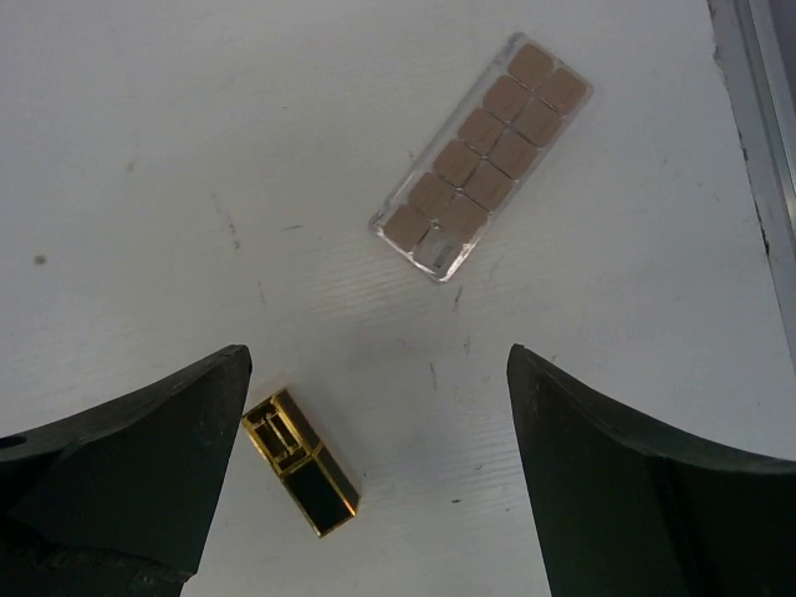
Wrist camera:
1. Looking at the picture, what's the actual width of the palette?
0.052 metres
2. I'd like the real length of the palette, please.
Roughly 0.129 metres at its longest.
3. What's the range from the camera to the palette?
I'd estimate 0.250 metres.
